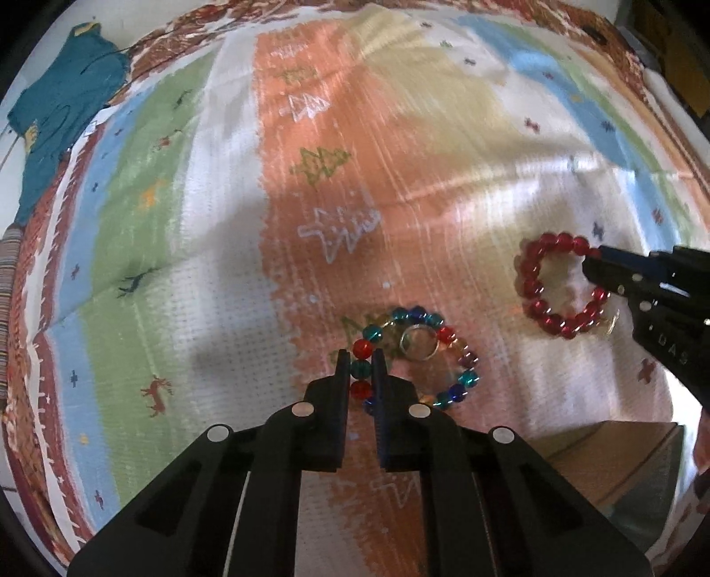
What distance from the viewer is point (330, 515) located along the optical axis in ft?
0.334

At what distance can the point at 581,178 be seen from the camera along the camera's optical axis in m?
0.149

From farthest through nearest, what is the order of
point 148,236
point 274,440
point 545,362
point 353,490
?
1. point 148,236
2. point 545,362
3. point 353,490
4. point 274,440

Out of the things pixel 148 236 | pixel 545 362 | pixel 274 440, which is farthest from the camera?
pixel 148 236

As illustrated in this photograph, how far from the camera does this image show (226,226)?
6.04 inches

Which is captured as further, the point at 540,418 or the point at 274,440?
the point at 540,418

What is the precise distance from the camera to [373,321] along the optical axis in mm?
138

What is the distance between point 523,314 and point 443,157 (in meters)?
0.110

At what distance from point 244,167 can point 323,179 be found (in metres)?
0.062

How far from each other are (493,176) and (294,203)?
126 mm

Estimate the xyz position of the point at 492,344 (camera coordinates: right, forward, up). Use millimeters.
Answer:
(71, 133, -28)

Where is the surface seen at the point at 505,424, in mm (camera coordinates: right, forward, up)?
(79, 121, -71)

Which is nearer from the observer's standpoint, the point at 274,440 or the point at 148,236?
the point at 274,440

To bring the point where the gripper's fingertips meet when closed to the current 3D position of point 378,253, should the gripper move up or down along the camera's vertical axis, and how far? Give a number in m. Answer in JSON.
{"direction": "up", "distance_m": 0.056}

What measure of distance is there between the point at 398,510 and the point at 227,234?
0.591 feet

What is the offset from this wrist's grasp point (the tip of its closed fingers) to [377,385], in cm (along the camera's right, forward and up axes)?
(0.7, -3.7, 0.2)

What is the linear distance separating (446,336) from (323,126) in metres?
0.170

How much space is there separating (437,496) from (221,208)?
18.7 cm

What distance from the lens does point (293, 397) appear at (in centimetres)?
12.3

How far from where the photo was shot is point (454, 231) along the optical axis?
14.5 centimetres

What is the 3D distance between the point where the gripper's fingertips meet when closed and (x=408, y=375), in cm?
2.5

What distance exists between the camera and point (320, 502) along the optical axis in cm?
10.4

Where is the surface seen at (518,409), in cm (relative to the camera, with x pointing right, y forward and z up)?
(8.7, 12.2, -6.4)

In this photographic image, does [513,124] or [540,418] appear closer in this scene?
[540,418]

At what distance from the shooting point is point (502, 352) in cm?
13.1

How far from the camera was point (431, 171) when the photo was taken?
15.5cm

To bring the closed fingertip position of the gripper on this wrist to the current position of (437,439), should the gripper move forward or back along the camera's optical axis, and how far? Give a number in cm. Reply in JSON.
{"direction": "back", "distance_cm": 6.8}
